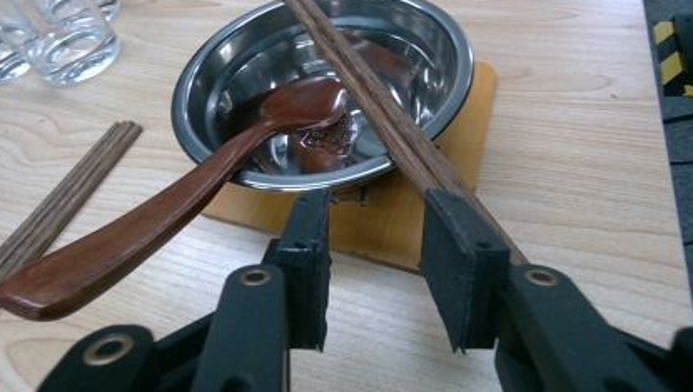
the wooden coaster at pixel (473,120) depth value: 19.5 cm.
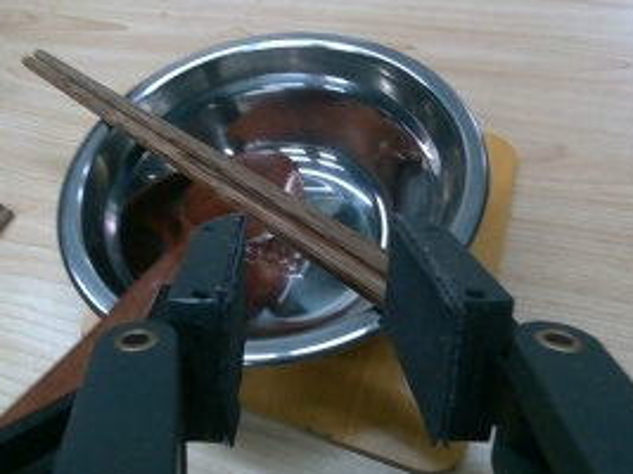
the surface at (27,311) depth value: 19.7 cm.
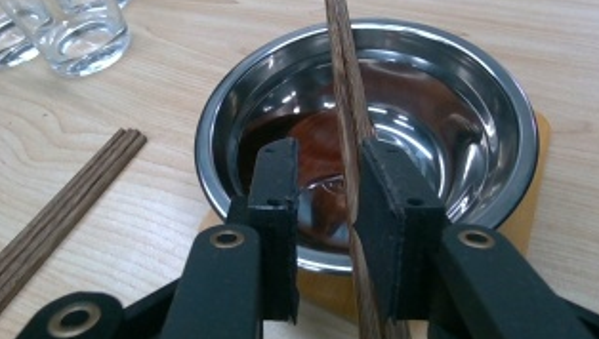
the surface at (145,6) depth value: 34.2 cm.
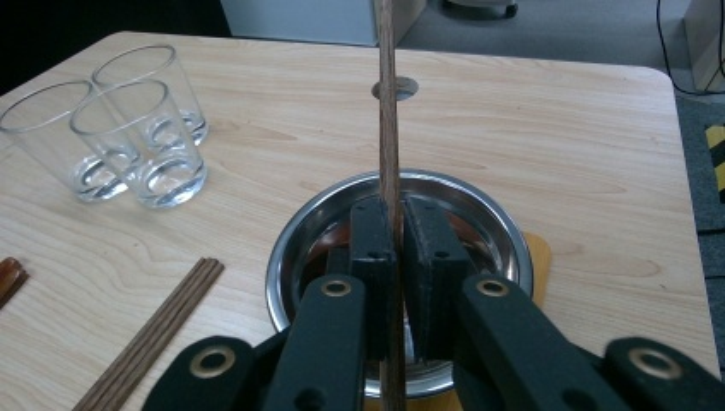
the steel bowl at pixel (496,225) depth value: 20.2 cm.
